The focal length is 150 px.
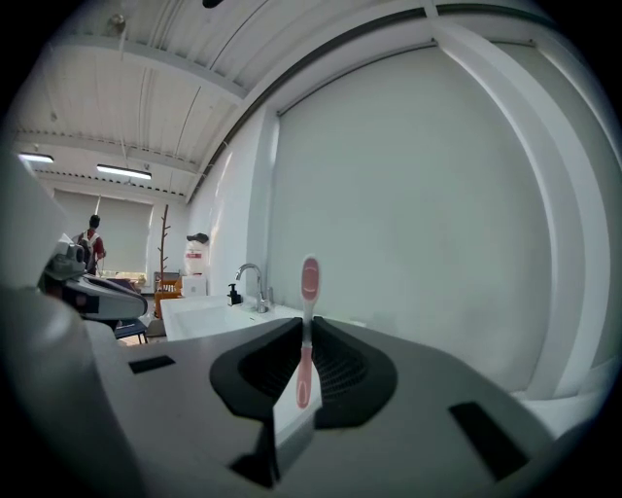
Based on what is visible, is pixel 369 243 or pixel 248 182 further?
pixel 248 182

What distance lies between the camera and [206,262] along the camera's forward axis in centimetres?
160.6

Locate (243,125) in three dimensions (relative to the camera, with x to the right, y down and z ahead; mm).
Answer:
(-881, -1550, 1489)

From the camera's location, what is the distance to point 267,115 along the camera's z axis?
3.710ft

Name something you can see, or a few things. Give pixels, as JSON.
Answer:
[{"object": "toothbrush", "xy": [307, 311]}]

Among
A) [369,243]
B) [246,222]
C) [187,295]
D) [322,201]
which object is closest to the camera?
[369,243]

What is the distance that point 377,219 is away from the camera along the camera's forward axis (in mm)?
596

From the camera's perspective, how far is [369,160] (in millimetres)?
637

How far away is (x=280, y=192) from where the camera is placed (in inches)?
41.18

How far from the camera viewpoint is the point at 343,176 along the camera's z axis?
0.723 m

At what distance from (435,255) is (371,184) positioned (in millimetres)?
408

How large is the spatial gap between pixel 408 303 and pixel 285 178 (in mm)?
1072

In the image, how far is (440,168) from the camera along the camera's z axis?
43.9cm

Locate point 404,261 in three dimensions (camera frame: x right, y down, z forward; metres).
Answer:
(0.360, 0.060, 0.511)

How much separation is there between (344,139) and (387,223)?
56.7 cm

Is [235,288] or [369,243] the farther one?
[235,288]

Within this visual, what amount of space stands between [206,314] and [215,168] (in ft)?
7.864

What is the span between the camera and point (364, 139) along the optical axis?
2.165 ft
